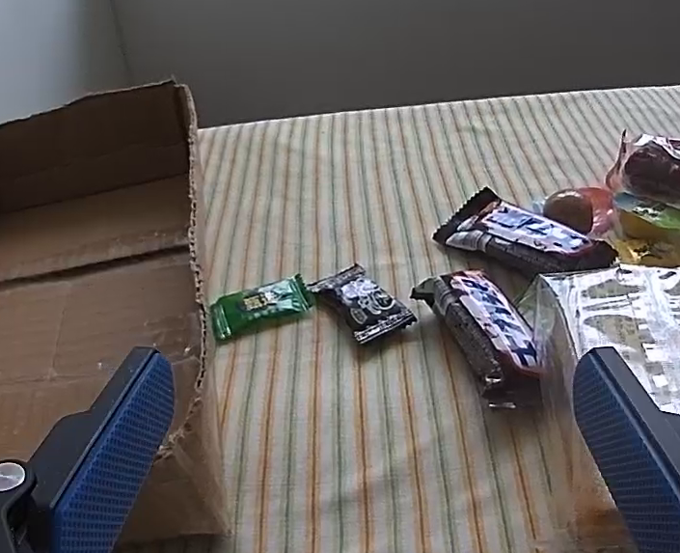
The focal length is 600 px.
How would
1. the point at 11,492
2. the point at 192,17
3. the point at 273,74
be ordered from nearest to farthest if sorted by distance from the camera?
the point at 11,492 → the point at 192,17 → the point at 273,74

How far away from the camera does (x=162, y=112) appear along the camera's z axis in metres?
0.338

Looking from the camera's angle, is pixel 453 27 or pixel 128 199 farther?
pixel 453 27

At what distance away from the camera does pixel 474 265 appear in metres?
0.284

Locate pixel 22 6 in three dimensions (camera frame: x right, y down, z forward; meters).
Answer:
(-0.321, -0.254, 0.482)

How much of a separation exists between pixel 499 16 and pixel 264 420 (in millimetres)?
715

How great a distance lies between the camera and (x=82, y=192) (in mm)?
354

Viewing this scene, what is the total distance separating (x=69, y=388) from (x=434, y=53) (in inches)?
27.66

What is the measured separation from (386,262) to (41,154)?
0.743 ft

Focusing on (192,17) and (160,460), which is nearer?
(160,460)

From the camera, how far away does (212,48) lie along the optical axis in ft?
2.509

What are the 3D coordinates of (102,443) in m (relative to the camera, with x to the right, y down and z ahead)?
(-0.037, 0.027, 0.084)

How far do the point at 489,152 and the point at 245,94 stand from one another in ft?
1.788

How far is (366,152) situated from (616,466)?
301 millimetres

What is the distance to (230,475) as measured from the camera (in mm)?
209

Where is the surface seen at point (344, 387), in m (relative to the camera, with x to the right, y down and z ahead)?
(0.002, 0.045, 0.238)

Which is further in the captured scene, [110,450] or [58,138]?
[58,138]

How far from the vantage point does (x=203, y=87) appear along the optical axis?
2.636ft

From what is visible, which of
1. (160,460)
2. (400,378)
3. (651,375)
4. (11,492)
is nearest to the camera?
(11,492)

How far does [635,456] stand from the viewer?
8.1cm

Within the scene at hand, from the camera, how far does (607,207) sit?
295 mm

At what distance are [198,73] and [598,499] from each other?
0.777 meters

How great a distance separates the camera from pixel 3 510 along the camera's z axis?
0.067m
